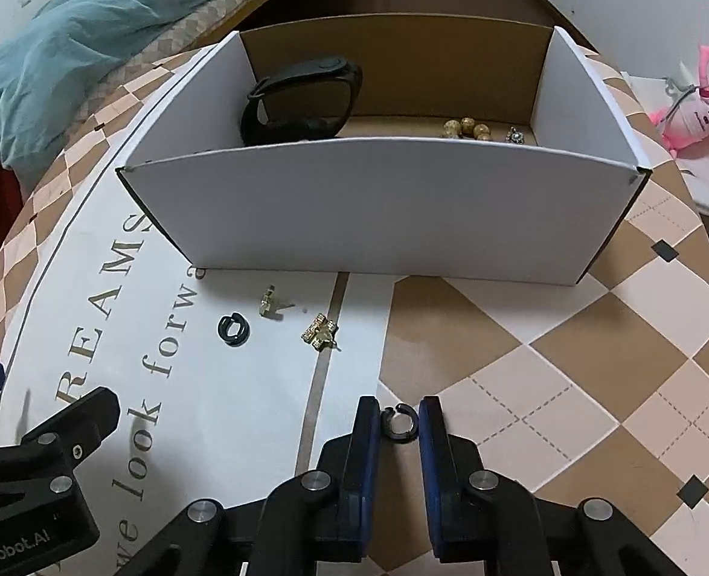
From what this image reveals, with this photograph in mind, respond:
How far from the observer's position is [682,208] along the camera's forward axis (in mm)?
154

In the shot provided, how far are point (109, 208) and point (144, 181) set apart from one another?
0.460 feet

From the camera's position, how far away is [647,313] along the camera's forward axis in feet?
0.423

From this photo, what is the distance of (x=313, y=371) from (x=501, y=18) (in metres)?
1.910

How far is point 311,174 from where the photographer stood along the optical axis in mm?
110

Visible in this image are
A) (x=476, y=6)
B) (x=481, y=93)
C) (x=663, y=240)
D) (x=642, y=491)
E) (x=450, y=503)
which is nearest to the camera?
(x=450, y=503)

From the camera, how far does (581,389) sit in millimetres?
120

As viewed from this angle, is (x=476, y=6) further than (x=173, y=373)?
Yes

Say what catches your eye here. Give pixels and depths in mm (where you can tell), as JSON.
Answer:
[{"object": "white cardboard box", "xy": [377, 217], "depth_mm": 125}, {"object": "black wristband", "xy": [305, 102], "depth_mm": 211}, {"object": "pink plush toy", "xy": [703, 108]}, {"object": "round table", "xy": [613, 386], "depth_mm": 117}, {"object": "small black open ring", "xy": [400, 424]}]

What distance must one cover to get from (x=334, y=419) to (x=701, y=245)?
0.703 feet

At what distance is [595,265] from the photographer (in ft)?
0.476

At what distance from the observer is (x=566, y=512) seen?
61 millimetres

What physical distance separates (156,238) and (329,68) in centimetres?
13.0

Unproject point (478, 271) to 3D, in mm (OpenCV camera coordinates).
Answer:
(50, -7, 144)

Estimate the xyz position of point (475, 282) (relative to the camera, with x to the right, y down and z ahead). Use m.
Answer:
(0.050, -0.002, 0.149)

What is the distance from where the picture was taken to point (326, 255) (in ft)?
0.495

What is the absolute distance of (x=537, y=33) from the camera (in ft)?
0.473

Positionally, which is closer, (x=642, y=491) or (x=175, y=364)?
(x=642, y=491)
